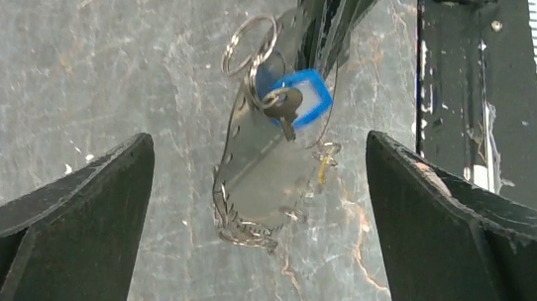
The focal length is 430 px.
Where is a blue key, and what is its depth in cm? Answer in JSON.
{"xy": [307, 81], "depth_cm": 14.8}
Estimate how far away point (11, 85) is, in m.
0.499
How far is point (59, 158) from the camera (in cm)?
45.3
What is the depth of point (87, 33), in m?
0.519
